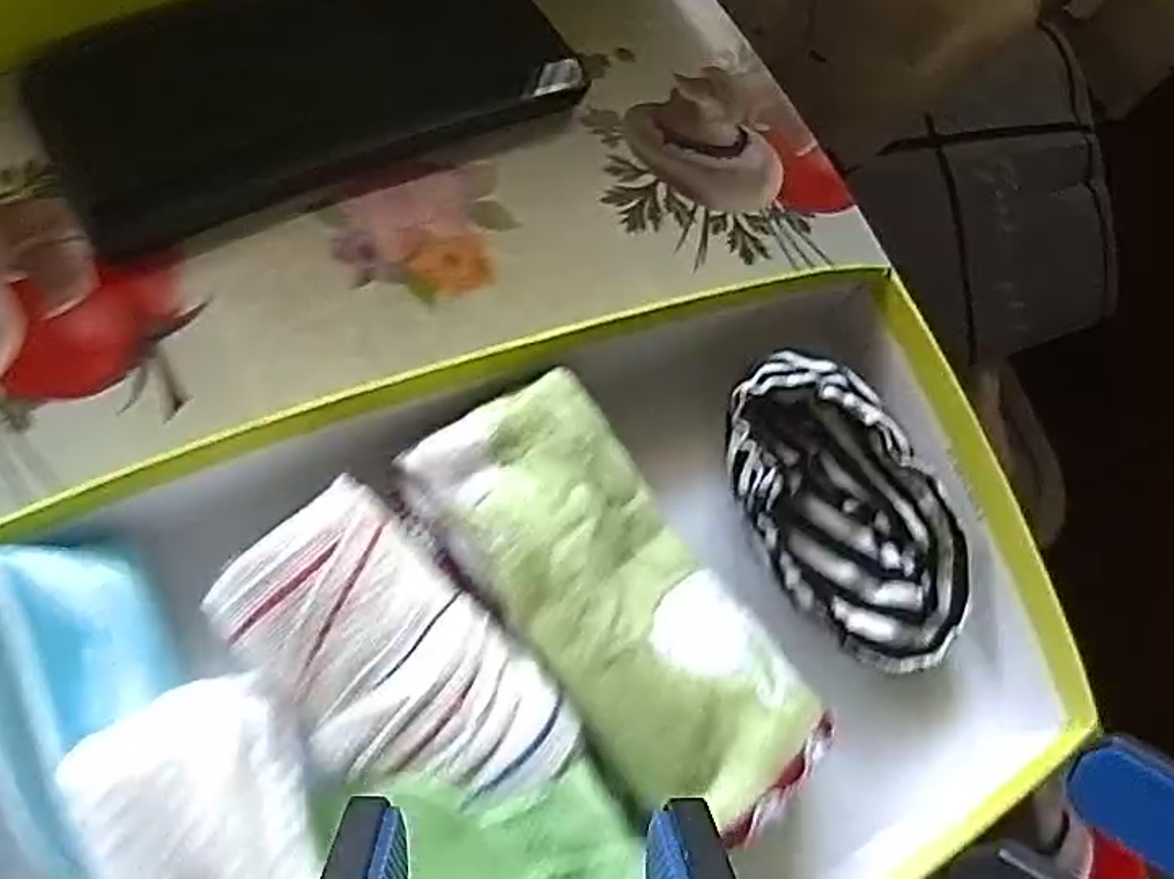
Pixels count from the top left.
Between the black phone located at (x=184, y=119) and the image centre, which has the smaller pixel x-coordinate, the centre or the object?
[1] the centre [2] the object
[2] the object
Moving sideways, through which edge could the black phone leave the frame only after the longer trip: left or right?
[1] right [2] left
[1] right
